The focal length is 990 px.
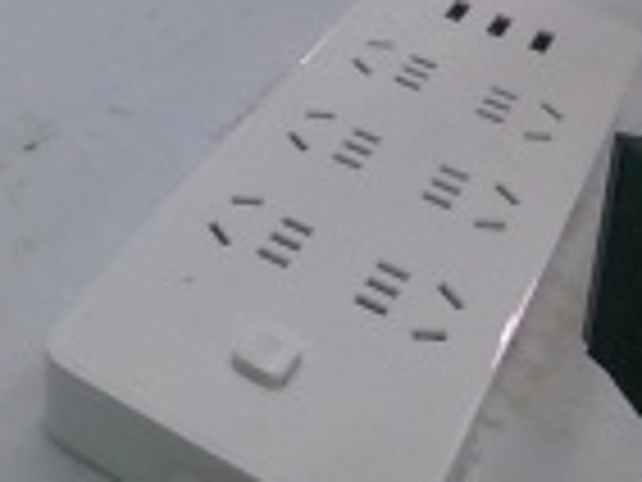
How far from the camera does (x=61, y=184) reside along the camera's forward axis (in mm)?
283

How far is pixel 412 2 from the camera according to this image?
1.069 feet

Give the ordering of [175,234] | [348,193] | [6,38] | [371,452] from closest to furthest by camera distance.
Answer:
[371,452] → [175,234] → [348,193] → [6,38]

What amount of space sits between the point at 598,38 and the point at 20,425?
0.714 ft

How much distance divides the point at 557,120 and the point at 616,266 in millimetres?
183

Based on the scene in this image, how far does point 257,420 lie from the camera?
20.2cm

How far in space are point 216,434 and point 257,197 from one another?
2.80 inches

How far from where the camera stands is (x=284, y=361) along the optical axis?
211mm

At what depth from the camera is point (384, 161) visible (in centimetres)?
26.7

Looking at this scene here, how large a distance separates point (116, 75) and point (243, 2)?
2.65 inches

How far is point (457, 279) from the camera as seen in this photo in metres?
0.24

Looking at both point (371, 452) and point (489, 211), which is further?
point (489, 211)

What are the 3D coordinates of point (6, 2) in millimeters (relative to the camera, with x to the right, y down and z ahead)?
(-114, -87, 342)

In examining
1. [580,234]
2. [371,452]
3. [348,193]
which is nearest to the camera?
[371,452]

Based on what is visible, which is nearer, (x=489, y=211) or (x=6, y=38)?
(x=489, y=211)

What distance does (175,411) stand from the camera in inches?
7.87

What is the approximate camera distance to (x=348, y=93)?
286 mm

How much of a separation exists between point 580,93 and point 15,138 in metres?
0.17

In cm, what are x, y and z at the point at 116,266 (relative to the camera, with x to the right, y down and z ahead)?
(-4.7, 0.6, 22.4)

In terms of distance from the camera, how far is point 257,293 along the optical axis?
226 millimetres

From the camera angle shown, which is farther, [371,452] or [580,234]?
[580,234]

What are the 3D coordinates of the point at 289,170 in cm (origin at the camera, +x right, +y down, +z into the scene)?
(-0.9, -1.9, 25.8)

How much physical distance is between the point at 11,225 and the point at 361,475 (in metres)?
0.13
